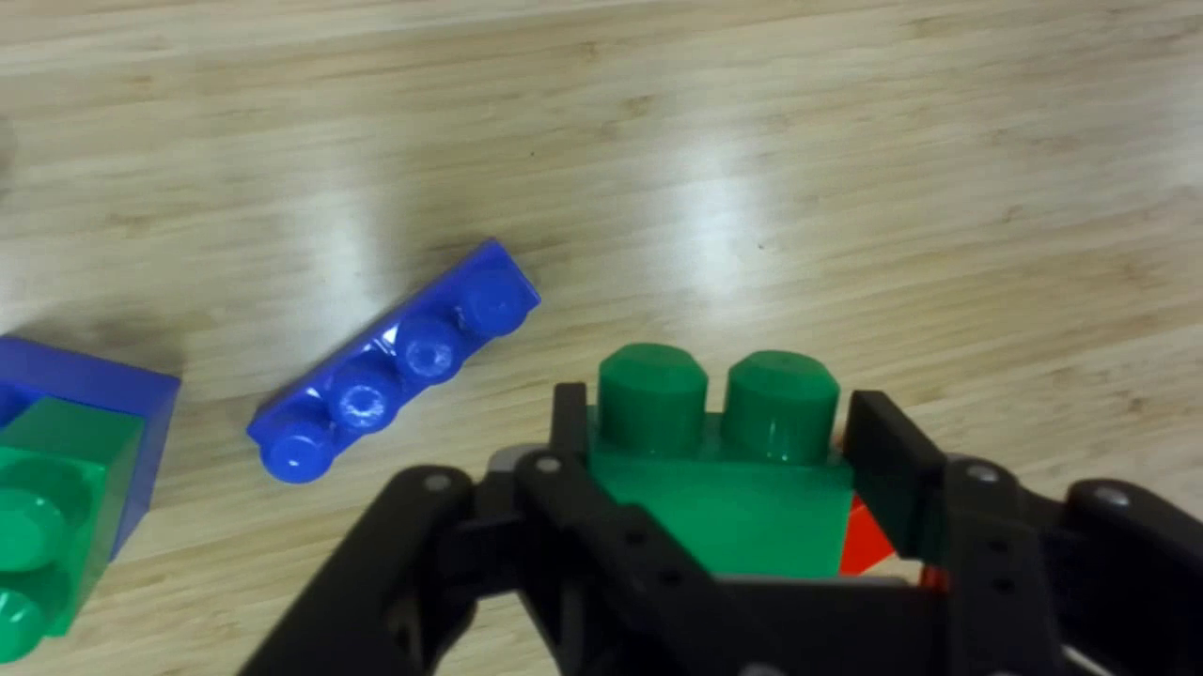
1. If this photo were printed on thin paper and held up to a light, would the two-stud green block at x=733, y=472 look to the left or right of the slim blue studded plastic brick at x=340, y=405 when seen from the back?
left
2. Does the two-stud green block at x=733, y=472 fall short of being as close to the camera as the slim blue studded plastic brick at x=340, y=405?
no
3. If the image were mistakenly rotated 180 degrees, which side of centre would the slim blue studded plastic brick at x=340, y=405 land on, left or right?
right
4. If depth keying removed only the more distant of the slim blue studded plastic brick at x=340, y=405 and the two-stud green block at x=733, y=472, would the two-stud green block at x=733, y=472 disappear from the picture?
no
